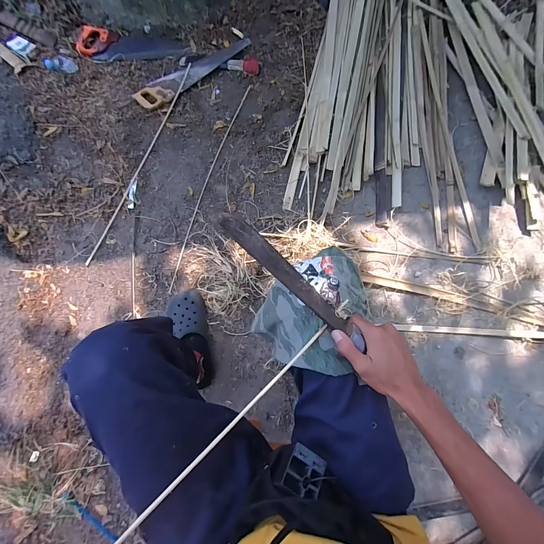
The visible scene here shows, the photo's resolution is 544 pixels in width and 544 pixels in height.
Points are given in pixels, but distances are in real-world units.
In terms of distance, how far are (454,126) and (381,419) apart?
3.844 ft

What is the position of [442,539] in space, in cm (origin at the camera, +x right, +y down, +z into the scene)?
(43.2, 67.9, 71.1)

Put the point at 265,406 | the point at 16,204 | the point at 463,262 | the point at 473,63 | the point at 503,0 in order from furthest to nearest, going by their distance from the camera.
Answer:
the point at 503,0, the point at 473,63, the point at 16,204, the point at 463,262, the point at 265,406

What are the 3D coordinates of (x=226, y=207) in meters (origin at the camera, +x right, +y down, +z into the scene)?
(-0.165, -0.236, 1.021)

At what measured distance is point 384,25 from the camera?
113.7 centimetres

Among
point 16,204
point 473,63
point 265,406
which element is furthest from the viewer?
point 473,63

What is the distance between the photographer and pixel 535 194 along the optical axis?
94.2cm

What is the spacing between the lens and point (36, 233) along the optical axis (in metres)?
0.996

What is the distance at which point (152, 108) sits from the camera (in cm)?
113.0

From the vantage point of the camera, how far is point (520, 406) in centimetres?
79.3

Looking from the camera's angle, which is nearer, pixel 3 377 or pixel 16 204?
pixel 3 377

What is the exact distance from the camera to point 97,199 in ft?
3.403

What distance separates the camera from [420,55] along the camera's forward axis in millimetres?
1153

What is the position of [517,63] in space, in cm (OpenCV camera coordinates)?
(97.2, -82.8, 111.3)

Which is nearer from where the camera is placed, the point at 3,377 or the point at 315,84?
the point at 3,377

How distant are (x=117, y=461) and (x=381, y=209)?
96.9 cm

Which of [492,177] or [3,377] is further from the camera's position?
[492,177]

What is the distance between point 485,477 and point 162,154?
1.240 metres

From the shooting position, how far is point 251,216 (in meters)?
1.008

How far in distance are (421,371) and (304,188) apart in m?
0.706

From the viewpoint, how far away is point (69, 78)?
1151mm

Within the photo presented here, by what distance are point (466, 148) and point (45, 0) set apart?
6.017ft

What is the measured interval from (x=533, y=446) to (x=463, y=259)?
0.544 m
